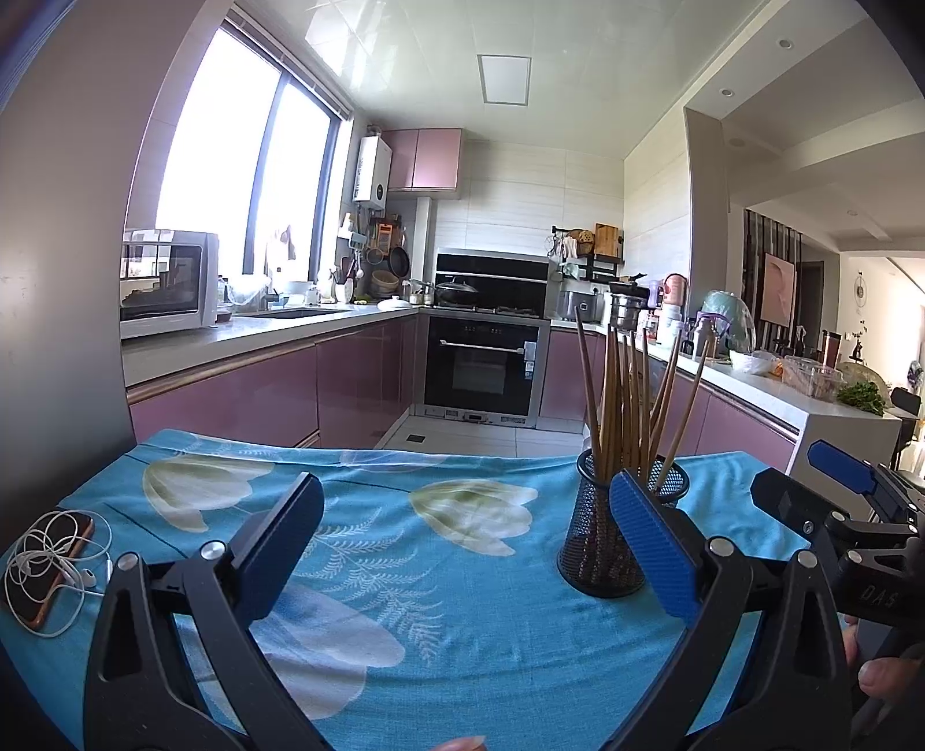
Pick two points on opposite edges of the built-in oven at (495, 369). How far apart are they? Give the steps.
Actual size: about 84.8 cm
Edge pixels: (425, 362), (543, 374)
Size in pixels = sqrt((543 - 425)^2 + (374 - 362)^2) = 119 px
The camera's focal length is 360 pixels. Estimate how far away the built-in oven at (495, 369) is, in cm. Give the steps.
Distance = focal length * actual size / size in pixels = 360 * 84.8 / 119 = 256.5 cm
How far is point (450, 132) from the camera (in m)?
2.445
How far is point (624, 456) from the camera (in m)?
0.267
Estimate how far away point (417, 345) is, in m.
2.522
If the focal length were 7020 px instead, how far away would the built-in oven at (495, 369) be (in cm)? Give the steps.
Distance = focal length * actual size / size in pixels = 7020 * 84.8 / 119 = 5002.5 cm
